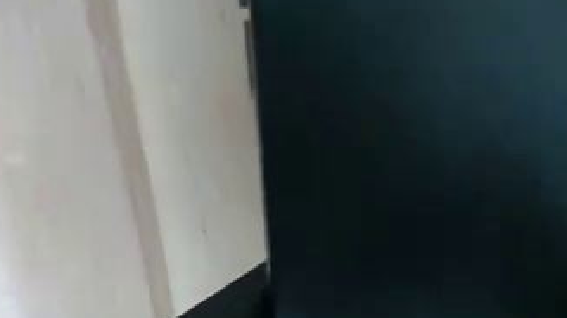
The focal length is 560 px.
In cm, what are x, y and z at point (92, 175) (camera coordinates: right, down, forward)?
(-4.6, 0.4, 14.5)

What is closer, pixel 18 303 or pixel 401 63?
pixel 401 63

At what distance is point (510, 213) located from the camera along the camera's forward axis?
0.079m

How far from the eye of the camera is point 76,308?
0.155 meters

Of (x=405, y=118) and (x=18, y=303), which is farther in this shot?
(x=18, y=303)

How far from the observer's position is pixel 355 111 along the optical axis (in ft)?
0.254

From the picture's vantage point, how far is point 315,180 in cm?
8.0

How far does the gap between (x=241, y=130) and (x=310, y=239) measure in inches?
2.31

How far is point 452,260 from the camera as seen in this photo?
8.2cm

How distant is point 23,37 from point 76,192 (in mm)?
38

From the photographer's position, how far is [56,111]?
0.468 feet

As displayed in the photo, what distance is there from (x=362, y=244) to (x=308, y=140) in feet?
0.057

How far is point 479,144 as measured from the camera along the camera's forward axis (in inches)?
3.03

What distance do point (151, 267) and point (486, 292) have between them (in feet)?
0.305

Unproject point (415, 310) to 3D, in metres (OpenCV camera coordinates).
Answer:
(0.021, 0.024, 0.084)

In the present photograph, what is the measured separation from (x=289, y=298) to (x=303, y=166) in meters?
0.021

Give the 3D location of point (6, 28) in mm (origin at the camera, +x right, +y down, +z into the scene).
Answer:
(-63, -30, 140)

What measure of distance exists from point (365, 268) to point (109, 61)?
8.5 centimetres

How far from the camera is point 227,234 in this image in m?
0.143

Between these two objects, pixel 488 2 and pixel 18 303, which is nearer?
pixel 488 2

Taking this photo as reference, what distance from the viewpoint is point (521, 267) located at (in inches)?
3.20
